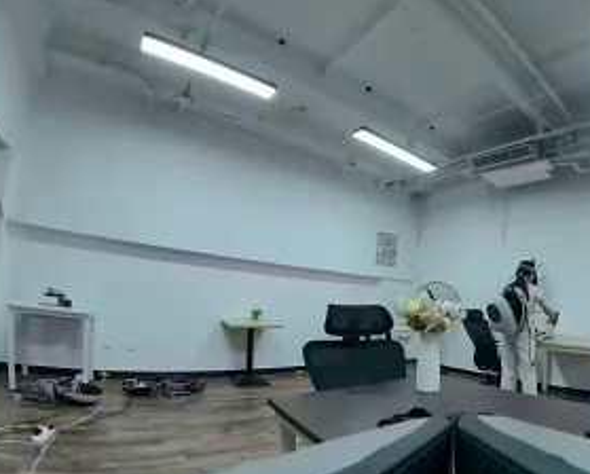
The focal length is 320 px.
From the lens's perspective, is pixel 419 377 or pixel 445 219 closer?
pixel 419 377

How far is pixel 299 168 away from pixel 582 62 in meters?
3.485

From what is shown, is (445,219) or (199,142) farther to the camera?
(445,219)

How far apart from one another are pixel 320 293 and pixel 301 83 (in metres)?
2.545

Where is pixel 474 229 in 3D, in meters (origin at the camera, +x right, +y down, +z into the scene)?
(2.464, -0.139, 4.001)

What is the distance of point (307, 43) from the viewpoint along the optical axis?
288.5 centimetres

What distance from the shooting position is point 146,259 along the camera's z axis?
3643mm

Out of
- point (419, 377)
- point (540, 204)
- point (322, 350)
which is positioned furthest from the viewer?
point (540, 204)

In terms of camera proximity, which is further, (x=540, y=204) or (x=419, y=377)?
(x=540, y=204)

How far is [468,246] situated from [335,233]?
1902 millimetres

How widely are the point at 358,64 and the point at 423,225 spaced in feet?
9.524

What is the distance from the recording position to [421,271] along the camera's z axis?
476.9 centimetres

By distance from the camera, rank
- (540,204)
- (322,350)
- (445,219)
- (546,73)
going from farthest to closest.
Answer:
(445,219)
(540,204)
(546,73)
(322,350)

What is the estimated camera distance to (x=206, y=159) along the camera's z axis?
3.909 meters

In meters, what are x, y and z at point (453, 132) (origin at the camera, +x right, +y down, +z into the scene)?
(1.890, -1.390, 3.624)

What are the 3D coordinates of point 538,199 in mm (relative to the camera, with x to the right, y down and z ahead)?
(2913, -534, 3148)

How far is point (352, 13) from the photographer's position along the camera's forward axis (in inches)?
96.12

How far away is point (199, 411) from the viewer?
106.74 inches

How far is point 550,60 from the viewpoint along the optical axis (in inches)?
82.13

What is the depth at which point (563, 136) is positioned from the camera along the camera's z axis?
2503 millimetres

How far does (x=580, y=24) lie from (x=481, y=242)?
2.968 m

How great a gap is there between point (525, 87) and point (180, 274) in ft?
13.480

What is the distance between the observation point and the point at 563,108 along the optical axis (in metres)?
2.372
